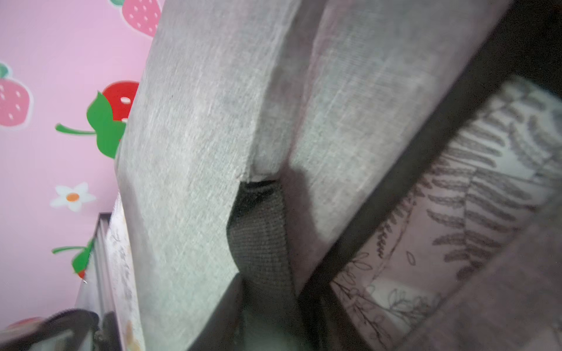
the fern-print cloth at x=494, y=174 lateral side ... Right
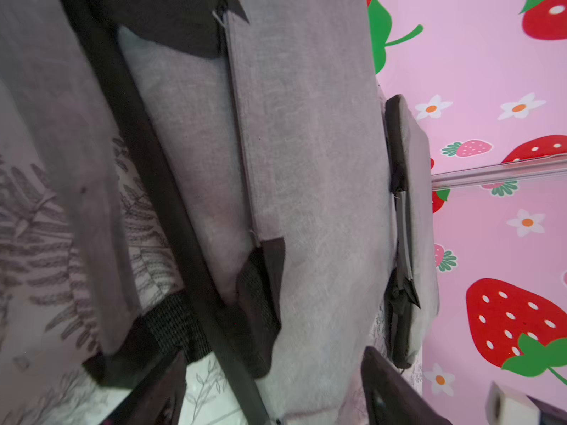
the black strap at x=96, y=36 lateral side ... Left
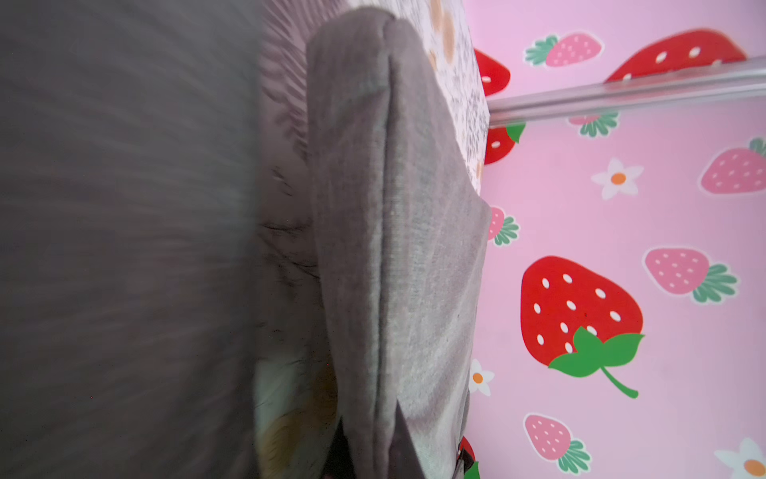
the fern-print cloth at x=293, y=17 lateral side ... Left
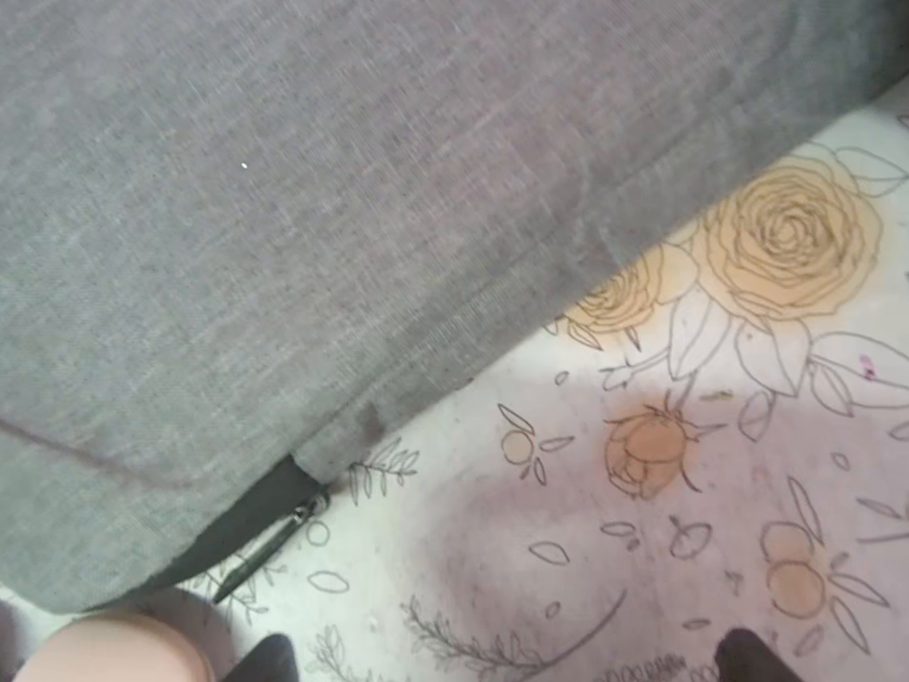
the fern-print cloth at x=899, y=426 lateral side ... Right
